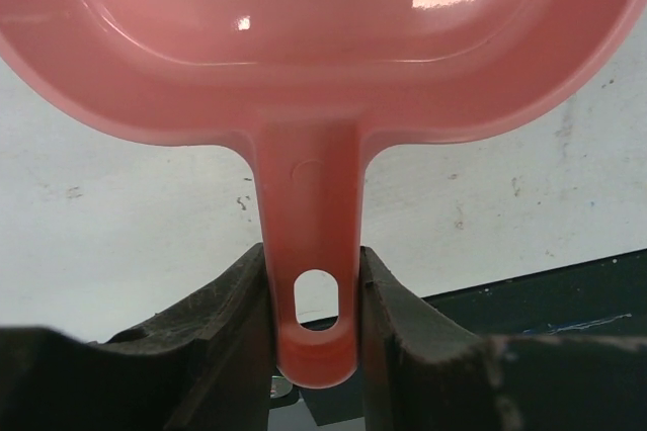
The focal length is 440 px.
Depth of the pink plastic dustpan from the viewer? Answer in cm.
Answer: 11.6 centimeters
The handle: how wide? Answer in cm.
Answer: 2.4 centimeters
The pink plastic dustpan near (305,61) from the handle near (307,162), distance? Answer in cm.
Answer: 3.2 centimeters
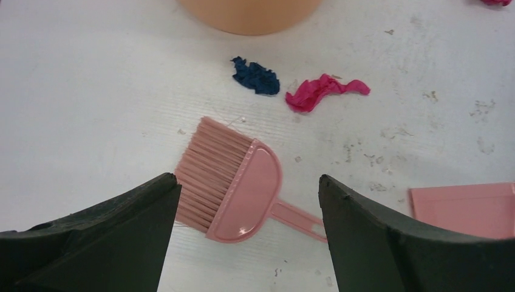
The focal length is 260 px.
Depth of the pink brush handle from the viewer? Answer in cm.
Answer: 30.2 centimeters
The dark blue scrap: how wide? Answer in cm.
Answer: 2.8 centimeters
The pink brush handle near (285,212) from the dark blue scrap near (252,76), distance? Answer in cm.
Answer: 15.9 centimeters
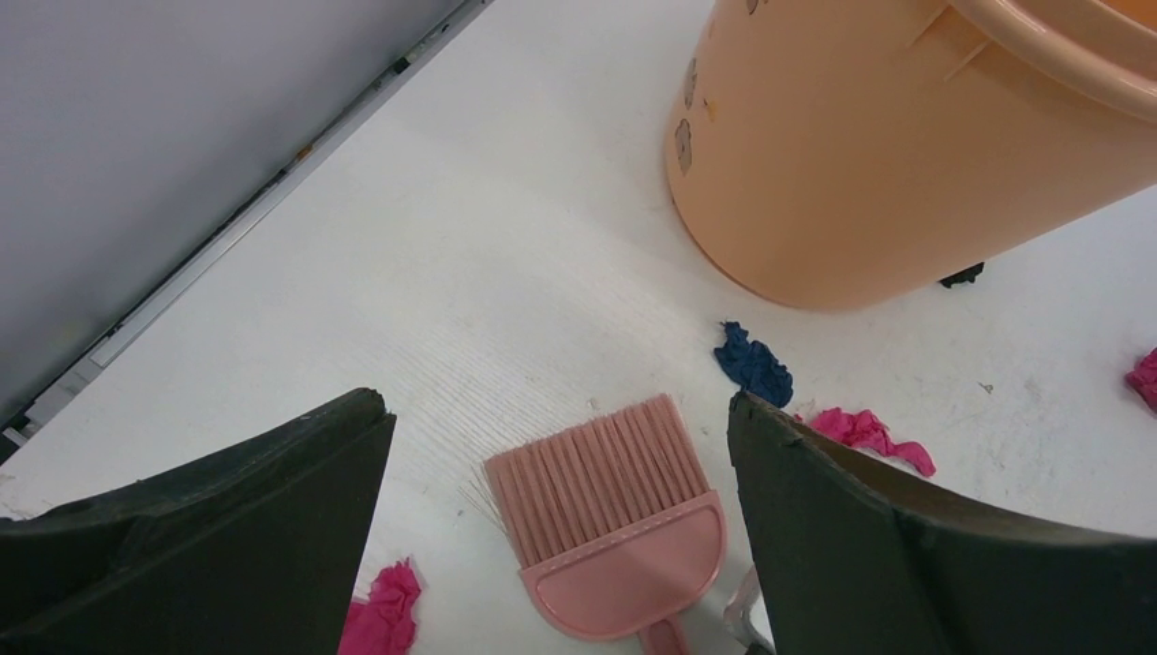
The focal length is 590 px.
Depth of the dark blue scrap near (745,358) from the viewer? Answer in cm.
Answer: 37.0 centimeters
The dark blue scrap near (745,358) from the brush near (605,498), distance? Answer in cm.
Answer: 12.4 centimeters
